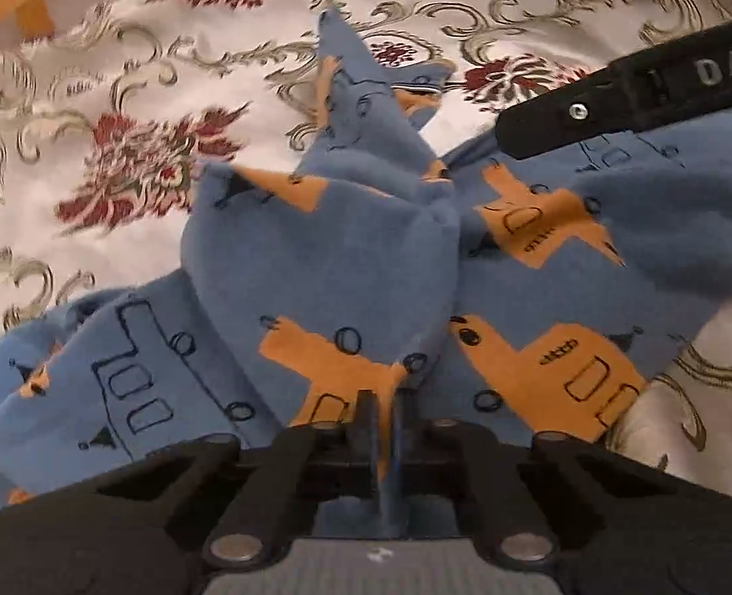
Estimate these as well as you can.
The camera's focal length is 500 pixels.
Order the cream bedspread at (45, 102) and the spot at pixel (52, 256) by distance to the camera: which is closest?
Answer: Out of the cream bedspread at (45, 102) and the spot at pixel (52, 256), closest to the camera is the spot at pixel (52, 256).
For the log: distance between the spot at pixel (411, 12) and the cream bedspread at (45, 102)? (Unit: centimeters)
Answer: From the spot at pixel (411, 12) to the cream bedspread at (45, 102) it is 34.2 cm.
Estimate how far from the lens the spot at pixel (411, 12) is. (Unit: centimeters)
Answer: Along the camera's viewing axis, the spot at pixel (411, 12) is 38.5 cm out.
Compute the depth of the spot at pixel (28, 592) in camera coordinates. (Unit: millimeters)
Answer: The spot at pixel (28, 592) lies at roughly 43 mm from the camera.
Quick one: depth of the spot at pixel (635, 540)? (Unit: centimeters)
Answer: The camera sees the spot at pixel (635, 540) at a depth of 5.5 cm.
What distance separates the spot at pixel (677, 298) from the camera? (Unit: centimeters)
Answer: The z-distance from the camera to the spot at pixel (677, 298) is 17.2 cm.
